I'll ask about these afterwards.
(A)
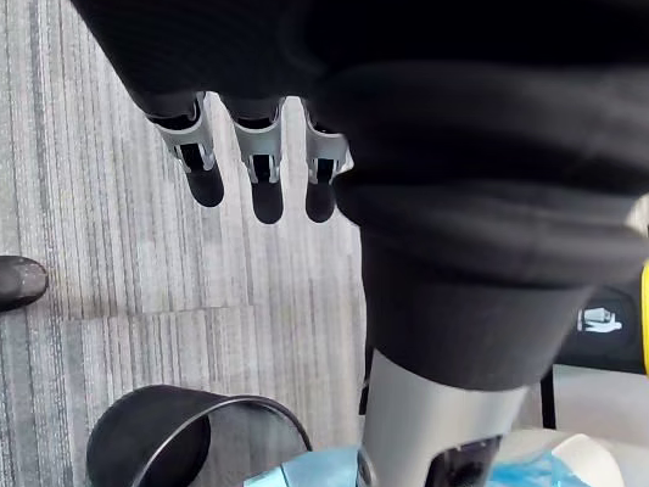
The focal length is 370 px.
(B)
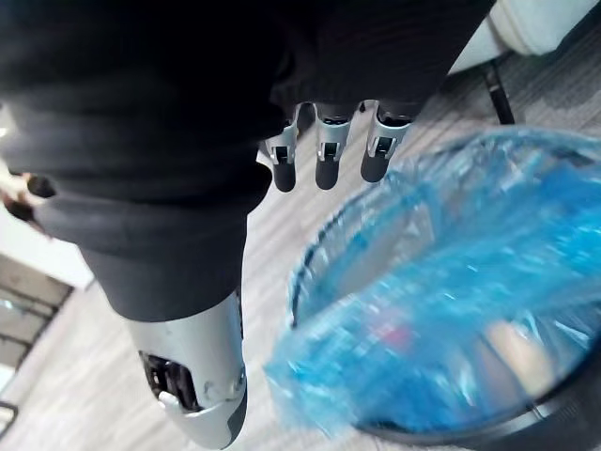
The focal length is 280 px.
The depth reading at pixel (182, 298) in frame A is 0.551 metres.
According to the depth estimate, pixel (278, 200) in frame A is 0.181 metres from the camera.
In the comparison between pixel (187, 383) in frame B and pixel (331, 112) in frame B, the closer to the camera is pixel (187, 383) in frame B.
